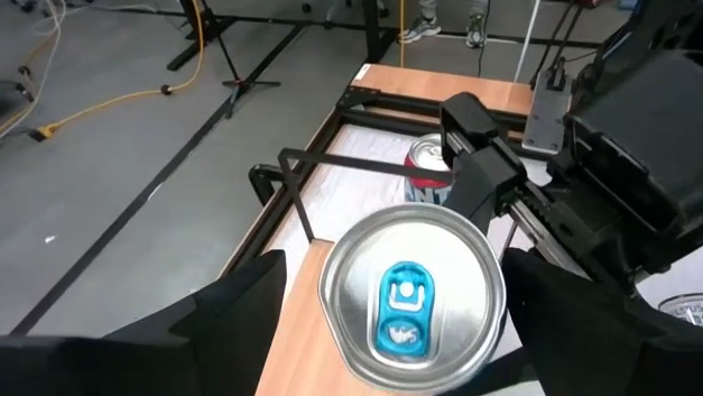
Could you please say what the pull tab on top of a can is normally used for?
Opening the can.
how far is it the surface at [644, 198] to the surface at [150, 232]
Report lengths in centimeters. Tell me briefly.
~171.6 cm
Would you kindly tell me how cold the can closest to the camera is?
Sorry, I can't tell from a photo.
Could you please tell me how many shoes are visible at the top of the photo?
There are two shoes visible.
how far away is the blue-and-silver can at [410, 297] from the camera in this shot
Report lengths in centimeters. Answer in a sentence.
Its depth is about 9.7 cm.
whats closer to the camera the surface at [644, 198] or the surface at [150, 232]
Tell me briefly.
Closer: the surface at [644, 198]
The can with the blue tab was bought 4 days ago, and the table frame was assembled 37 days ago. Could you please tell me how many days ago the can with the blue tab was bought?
The can with the blue tab was bought 4 days ago.
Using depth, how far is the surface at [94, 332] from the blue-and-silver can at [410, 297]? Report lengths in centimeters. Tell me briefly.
Estimated: 157.8 cm.
